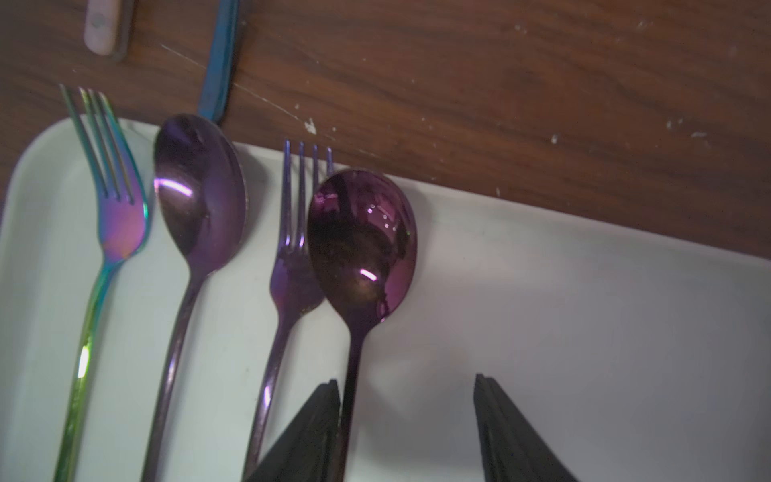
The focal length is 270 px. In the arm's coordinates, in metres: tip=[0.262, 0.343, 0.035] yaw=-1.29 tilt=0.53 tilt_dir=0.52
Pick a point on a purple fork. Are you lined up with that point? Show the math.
Purple fork: pixel (292, 267)
Spot straight below the gripper: (399, 383)
Offset right in the picture ≈ -0.041 m
Offset up in the picture ≈ 0.041 m
Picture right, in the arm's axes = (cos(yaw), sin(yaw)) = (cos(-1.29), sin(-1.29)) = (0.277, -0.961)
Picture up, in the arm's axes = (-sin(yaw), cos(yaw)) = (0.961, 0.277)
Move = offset right × picture right + offset up × picture up = -0.041 × (0.277, -0.961) + 0.041 × (0.961, 0.277) = (0.028, 0.051) m
New position = tip + move = (0.262, 0.343) + (0.028, 0.051) = (0.290, 0.394) m
Distance to move = √(0.028² + 0.051²) = 0.058 m
Lined up (within 0.02 m)? 0.058 ≥ 0.02, so no
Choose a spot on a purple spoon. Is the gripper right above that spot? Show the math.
Purple spoon: pixel (198, 196)
Spot straight below the gripper: (399, 383)
Offset right in the picture ≈ -0.074 m
Offset up in the picture ≈ 0.066 m
Picture right, in the arm's axes = (cos(yaw), sin(yaw)) = (cos(-1.29), sin(-1.29)) = (0.277, -0.961)
Picture up, in the arm's axes = (-sin(yaw), cos(yaw)) = (0.961, 0.277)
Move = offset right × picture right + offset up × picture up = -0.074 × (0.277, -0.961) + 0.066 × (0.961, 0.277) = (0.043, 0.089) m
New position = tip + move = (0.262, 0.343) + (0.043, 0.089) = (0.305, 0.432) m
Distance to move = √(0.043² + 0.089²) = 0.099 m
Lined up (within 0.02 m)? 0.099 ≥ 0.02, so no
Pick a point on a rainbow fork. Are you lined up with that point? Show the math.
Rainbow fork: pixel (119, 217)
Spot straight below the gripper: (399, 383)
Offset right in the picture ≈ -0.120 m
Offset up in the picture ≈ 0.061 m
Picture right, in the arm's axes = (cos(yaw), sin(yaw)) = (cos(-1.29), sin(-1.29)) = (0.277, -0.961)
Picture up, in the arm's axes = (-sin(yaw), cos(yaw)) = (0.961, 0.277)
Move = offset right × picture right + offset up × picture up = -0.120 × (0.277, -0.961) + 0.061 × (0.961, 0.277) = (0.025, 0.132) m
New position = tip + move = (0.262, 0.343) + (0.025, 0.132) = (0.287, 0.475) m
Distance to move = √(0.025² + 0.132²) = 0.134 m
Lined up (within 0.02 m)? 0.134 ≥ 0.02, so no
